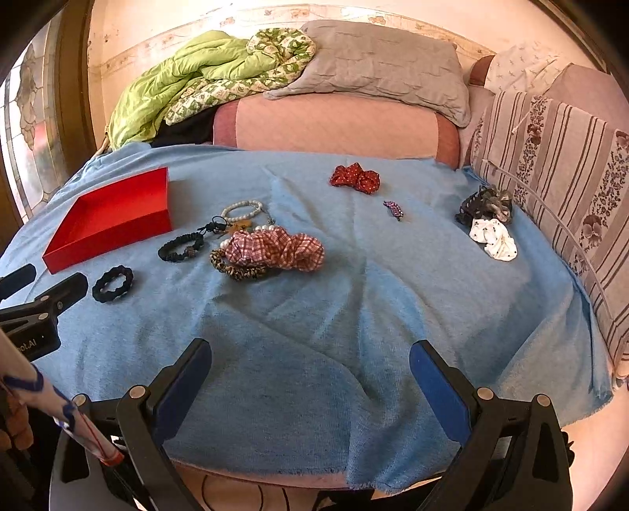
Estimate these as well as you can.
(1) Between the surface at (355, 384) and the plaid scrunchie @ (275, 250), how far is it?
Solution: 13.2 centimetres.
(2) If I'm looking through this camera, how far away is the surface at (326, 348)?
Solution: 18.2 centimetres.
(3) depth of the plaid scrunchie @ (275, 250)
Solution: 21.6 centimetres.
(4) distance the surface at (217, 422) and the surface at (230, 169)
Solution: 50.1 centimetres.
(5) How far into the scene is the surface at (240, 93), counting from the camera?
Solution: 57.7 centimetres.
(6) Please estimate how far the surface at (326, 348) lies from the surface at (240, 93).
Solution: 76.3 centimetres.
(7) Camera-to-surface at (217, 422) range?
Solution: 13.4 centimetres.
